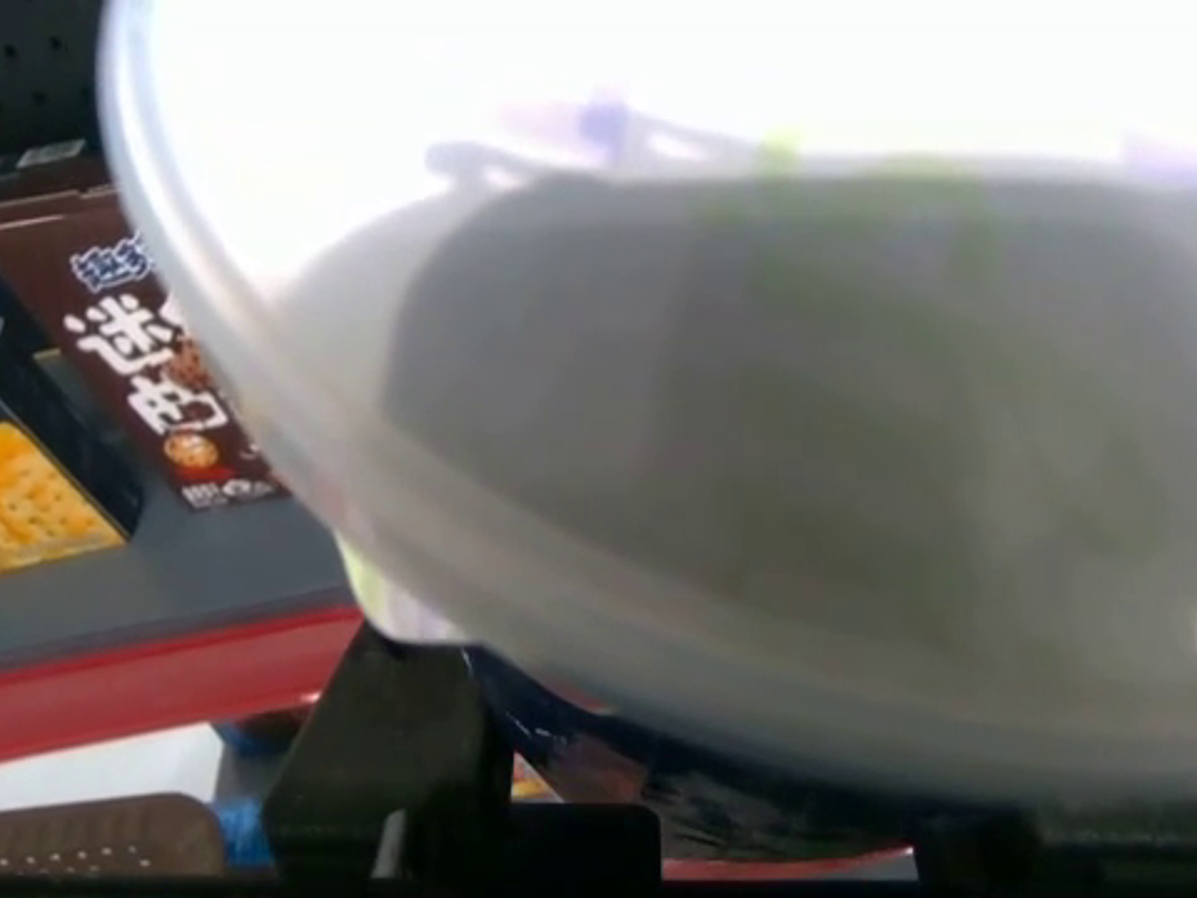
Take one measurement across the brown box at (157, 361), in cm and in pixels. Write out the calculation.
True size ≈ 14.2 cm
Endpoints: (31, 200), (263, 497)
Size in the image = √((263 - 31)² + (497 - 200)²) = 377 px
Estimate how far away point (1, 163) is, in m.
0.395
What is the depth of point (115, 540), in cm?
35.8
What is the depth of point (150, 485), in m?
0.374
